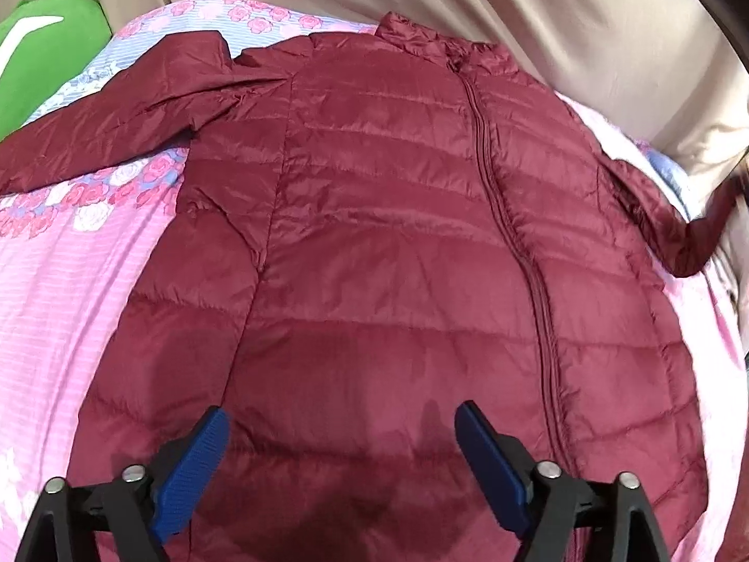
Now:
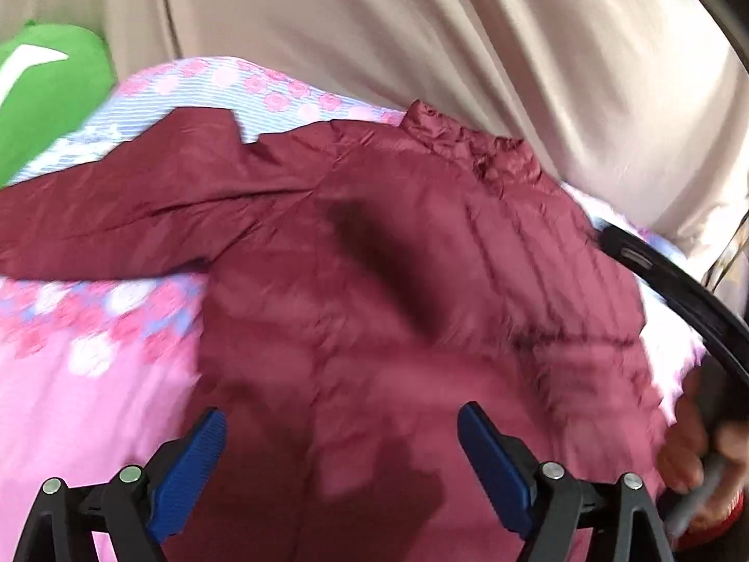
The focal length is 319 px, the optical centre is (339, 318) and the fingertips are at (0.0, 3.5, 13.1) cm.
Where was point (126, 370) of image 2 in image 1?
[118, 220]
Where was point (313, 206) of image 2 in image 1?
[288, 89]
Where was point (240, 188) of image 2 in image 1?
[223, 80]
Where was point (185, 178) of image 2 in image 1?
[174, 79]
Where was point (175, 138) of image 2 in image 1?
[165, 55]
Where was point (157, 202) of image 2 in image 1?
[151, 100]
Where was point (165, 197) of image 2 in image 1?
[158, 95]
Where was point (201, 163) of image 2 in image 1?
[188, 65]
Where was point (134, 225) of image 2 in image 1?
[131, 121]
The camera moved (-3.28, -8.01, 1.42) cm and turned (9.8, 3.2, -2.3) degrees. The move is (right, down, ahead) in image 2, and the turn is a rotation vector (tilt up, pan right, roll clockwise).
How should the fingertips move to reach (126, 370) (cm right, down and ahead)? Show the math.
Match in image 1: (118, 220)
Lens distortion: too large to triangulate
Depth by eye ≈ 17.0 cm
Right of the camera ≈ -13.7 cm
Down from the camera ≈ 3.4 cm
Offset = (right, down, depth) − fingertips = (-13.7, 3.4, 17.0) − (0.0, 3.5, 13.1) = (-13.7, -0.1, 3.9) cm
Between the fingers? no
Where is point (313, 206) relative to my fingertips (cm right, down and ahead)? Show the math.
Match in image 1: (288, 89)
Lens distortion: too large to triangulate
Depth by eye ≈ 26.3 cm
Right of the camera ≈ -2.3 cm
Down from the camera ≈ -9.7 cm
Offset = (right, down, depth) − fingertips = (-2.3, -9.7, 26.3) − (0.0, 3.5, 13.1) = (-2.3, -13.2, 13.2) cm
Between the fingers? no
